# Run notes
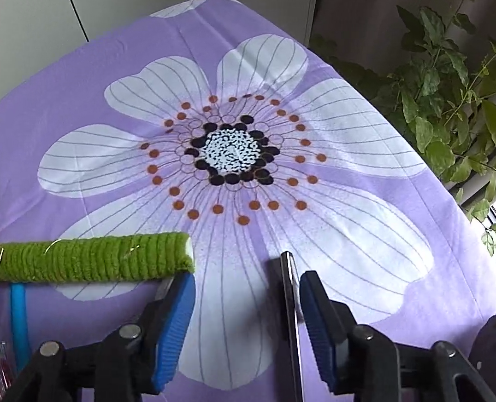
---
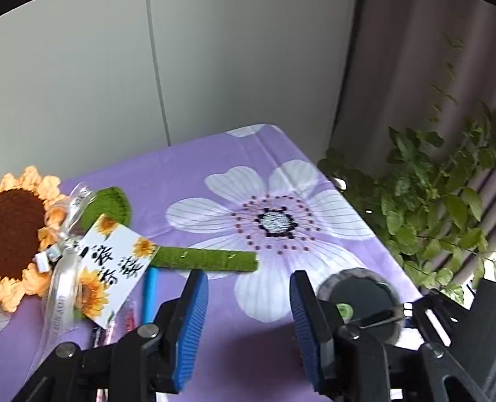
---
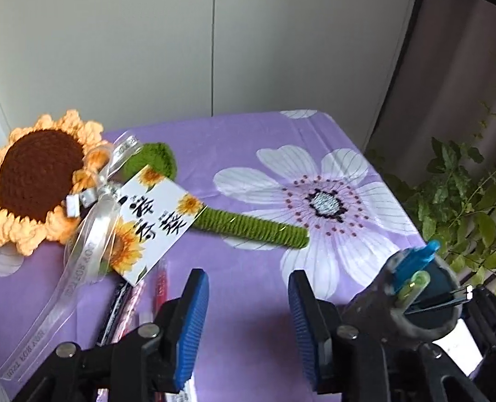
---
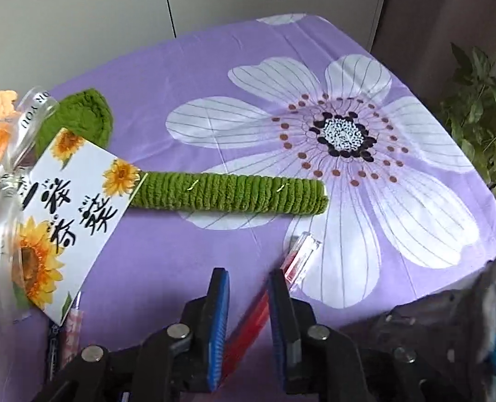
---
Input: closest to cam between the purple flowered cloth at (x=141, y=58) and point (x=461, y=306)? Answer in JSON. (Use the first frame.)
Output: {"result": "point (x=461, y=306)"}
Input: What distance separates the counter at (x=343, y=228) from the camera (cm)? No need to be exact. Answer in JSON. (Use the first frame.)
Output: {"result_cm": 14}
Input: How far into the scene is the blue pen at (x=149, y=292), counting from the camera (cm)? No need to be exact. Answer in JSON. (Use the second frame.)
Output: {"result_cm": 27}
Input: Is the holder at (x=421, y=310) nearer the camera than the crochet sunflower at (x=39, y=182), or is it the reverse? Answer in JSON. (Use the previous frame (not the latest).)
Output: {"result": "holder"}
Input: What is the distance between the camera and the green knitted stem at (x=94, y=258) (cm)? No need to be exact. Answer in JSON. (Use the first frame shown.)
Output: {"result_cm": 12}
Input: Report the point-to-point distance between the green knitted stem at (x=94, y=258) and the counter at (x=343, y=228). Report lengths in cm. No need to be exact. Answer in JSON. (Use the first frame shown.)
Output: {"result_cm": 13}
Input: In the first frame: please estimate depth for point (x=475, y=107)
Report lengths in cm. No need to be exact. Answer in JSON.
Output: {"result_cm": 36}
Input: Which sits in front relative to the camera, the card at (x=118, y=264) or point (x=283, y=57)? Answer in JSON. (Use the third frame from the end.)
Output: {"result": "card at (x=118, y=264)"}
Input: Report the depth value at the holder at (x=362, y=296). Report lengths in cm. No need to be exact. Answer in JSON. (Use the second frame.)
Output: {"result_cm": 19}
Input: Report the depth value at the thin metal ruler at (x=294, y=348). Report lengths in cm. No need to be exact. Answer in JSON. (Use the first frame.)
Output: {"result_cm": 12}
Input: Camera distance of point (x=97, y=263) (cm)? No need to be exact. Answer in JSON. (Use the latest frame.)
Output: {"result_cm": 16}
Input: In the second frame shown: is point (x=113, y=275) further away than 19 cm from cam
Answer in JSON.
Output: {"result": true}
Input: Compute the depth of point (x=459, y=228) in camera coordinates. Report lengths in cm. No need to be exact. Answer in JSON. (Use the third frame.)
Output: {"result_cm": 49}
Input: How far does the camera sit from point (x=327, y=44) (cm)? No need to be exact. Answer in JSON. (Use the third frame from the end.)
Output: {"result_cm": 66}
